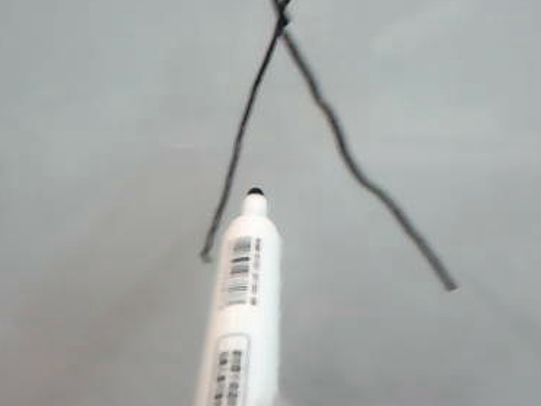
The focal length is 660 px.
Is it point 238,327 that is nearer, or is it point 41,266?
point 238,327

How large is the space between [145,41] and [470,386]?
0.603ft

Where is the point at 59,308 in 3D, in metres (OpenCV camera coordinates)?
(-0.107, 0.053, 0.341)

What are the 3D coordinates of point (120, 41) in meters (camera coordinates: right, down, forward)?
(-0.057, -0.061, 0.251)

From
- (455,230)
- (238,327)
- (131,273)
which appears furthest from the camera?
(131,273)

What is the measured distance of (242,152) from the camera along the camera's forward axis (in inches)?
10.03

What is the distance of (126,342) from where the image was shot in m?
0.334

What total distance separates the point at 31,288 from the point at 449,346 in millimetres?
209

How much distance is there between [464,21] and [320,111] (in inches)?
2.29

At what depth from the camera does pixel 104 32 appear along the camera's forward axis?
252mm

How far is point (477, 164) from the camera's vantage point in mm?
221

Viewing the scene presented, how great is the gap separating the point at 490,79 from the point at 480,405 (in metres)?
0.135

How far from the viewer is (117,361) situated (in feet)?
1.126

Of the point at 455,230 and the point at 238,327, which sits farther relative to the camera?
the point at 455,230

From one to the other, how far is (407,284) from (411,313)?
0.014 metres

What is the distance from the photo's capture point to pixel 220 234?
27.8 centimetres

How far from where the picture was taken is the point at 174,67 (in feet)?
0.813

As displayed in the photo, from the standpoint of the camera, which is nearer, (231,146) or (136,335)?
(231,146)

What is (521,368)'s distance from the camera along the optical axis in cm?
25.1

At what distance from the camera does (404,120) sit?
0.733 ft

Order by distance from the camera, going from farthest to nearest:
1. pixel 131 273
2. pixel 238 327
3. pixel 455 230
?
1. pixel 131 273
2. pixel 455 230
3. pixel 238 327

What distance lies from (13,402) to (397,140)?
295mm

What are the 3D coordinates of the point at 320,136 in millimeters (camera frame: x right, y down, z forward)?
(18, -24, 239)
